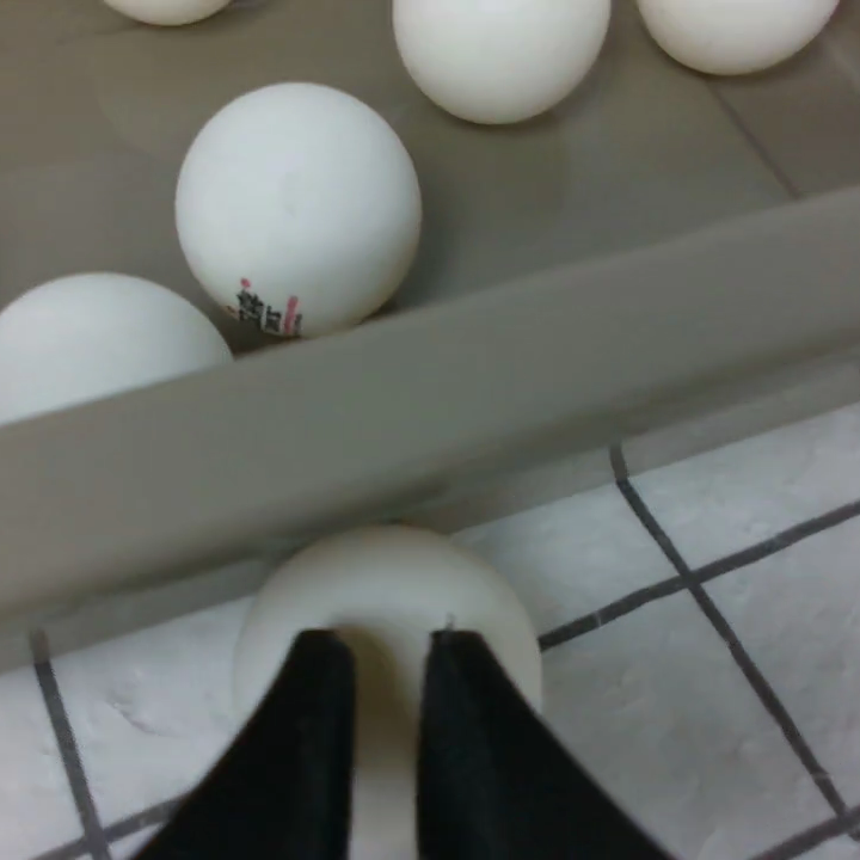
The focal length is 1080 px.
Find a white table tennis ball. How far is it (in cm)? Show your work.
Pixel: (295, 186)
Endpoints: (176, 210), (421, 210)
Apparent size = 421 − 176 = 245 px
Real size ≈ 3.9 cm
Distance = focal length × real size / apparent size = 1080 × 3.9 / 245 = 17.2 cm
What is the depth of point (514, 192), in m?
0.205
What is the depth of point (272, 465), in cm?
7.6
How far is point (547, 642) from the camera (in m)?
0.163
